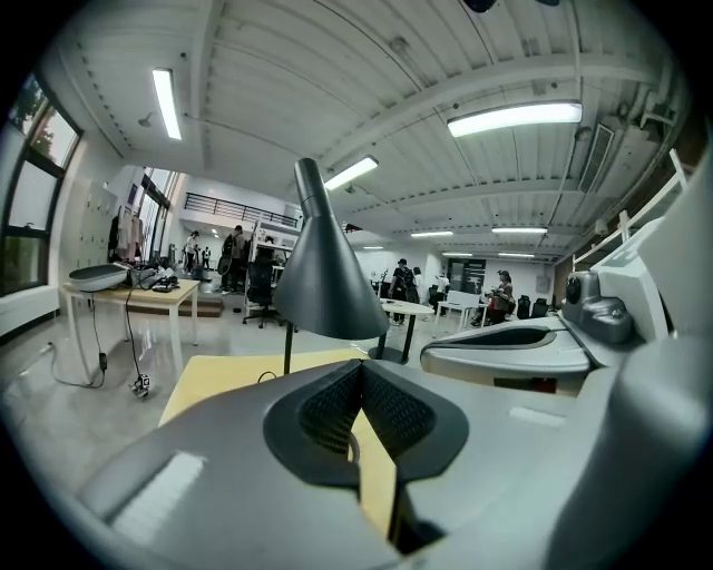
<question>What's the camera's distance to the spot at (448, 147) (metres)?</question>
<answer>3.00</answer>
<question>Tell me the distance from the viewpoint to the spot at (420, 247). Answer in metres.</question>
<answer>7.30</answer>
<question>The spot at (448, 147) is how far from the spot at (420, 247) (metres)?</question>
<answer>4.61</answer>
